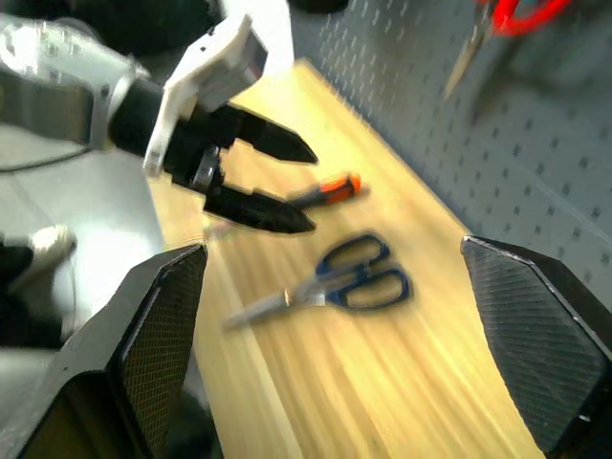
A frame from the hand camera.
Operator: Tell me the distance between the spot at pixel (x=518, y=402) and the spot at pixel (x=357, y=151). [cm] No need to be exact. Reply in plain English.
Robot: The real-world distance between the spot at pixel (x=518, y=402) and the spot at pixel (x=357, y=151) is approximately 41 cm.
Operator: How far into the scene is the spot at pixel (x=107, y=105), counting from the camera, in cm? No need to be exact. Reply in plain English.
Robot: The spot at pixel (x=107, y=105) has a depth from the camera of 23 cm.
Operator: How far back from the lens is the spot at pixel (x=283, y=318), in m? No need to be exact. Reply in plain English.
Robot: Seen from the camera, the spot at pixel (x=283, y=318) lies at a depth of 0.34 m.
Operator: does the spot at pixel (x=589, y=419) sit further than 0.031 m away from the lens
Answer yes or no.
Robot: Yes
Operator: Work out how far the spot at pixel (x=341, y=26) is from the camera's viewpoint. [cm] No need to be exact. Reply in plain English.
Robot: The range from the camera to the spot at pixel (x=341, y=26) is 50 cm.
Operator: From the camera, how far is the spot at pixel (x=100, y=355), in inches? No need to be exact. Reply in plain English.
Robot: The z-distance from the camera to the spot at pixel (x=100, y=355) is 2 in.
